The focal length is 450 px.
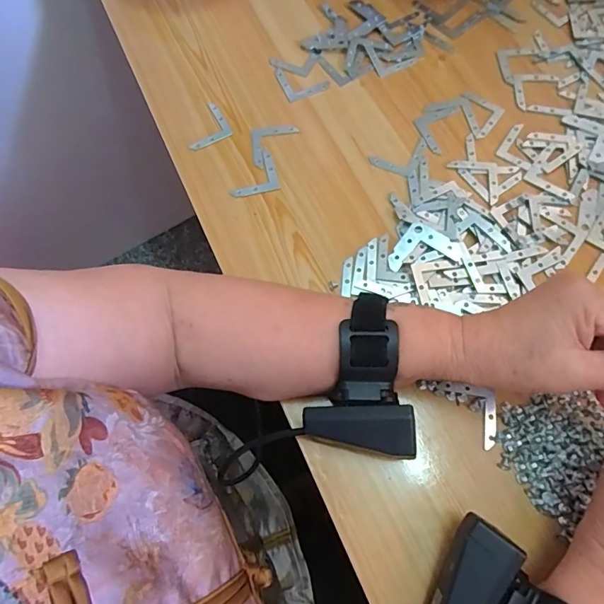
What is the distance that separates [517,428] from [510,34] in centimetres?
39.6

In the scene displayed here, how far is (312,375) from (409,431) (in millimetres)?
68

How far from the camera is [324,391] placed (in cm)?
29.8

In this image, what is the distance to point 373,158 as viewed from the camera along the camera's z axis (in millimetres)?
396

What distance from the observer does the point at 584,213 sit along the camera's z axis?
0.373 metres

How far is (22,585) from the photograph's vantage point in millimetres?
144

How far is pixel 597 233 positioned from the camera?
365mm

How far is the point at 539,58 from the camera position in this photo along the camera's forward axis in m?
0.445

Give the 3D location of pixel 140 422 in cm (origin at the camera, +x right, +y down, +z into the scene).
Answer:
(-7.7, 5.8, 21.5)

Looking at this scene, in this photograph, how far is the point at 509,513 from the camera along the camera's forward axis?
0.966 ft

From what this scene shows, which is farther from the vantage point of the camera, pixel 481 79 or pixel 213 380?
pixel 481 79

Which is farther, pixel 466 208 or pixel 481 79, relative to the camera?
pixel 481 79

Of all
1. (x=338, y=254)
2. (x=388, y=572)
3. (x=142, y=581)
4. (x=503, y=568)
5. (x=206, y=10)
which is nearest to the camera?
(x=142, y=581)

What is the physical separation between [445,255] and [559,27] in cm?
30.6

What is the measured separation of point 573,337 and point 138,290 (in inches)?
9.80

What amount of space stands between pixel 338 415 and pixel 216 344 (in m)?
0.089

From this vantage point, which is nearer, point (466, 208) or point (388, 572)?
point (388, 572)

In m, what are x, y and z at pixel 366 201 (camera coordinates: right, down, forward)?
(0.055, -0.085, 0.384)

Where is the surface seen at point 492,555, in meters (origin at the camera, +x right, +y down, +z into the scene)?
(0.107, 0.143, 0.253)

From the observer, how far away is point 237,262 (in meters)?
0.367

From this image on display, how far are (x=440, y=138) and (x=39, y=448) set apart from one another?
15.22 inches

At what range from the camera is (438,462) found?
30.5cm

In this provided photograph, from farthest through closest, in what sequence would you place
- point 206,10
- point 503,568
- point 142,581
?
1. point 206,10
2. point 503,568
3. point 142,581
